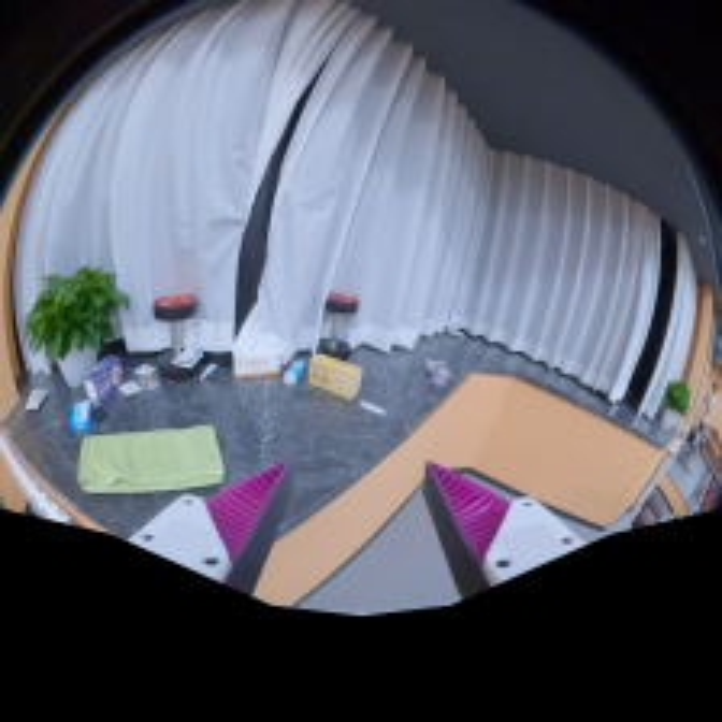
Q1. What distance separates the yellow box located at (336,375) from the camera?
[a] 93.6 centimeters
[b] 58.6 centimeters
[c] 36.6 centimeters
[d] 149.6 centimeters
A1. [a]

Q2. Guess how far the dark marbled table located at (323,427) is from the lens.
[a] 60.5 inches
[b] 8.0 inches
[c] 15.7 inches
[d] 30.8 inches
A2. [d]

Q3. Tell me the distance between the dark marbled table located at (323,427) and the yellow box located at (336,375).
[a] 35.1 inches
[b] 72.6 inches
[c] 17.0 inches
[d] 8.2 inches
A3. [d]

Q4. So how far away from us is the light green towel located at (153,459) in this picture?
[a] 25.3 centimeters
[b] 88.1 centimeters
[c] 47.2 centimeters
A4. [c]

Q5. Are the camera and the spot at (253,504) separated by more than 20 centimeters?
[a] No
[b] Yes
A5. [a]

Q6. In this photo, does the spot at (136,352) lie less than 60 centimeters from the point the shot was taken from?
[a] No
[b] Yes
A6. [a]

